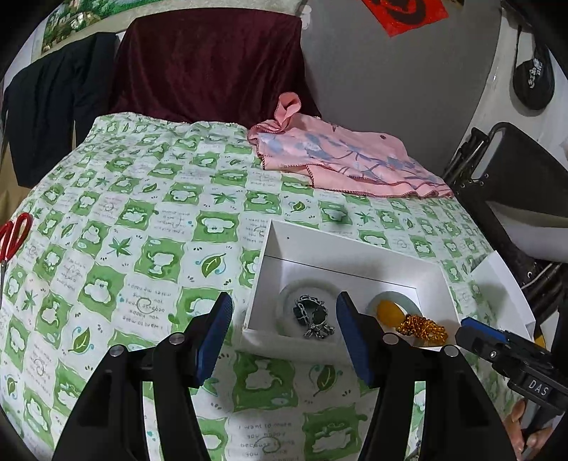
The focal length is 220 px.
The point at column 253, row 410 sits 4 inches from the camera.
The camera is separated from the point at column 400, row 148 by 24 inches.
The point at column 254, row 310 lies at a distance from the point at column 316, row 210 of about 6 inches.
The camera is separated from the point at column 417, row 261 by 7 inches.
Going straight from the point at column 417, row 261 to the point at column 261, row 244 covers 6 inches.
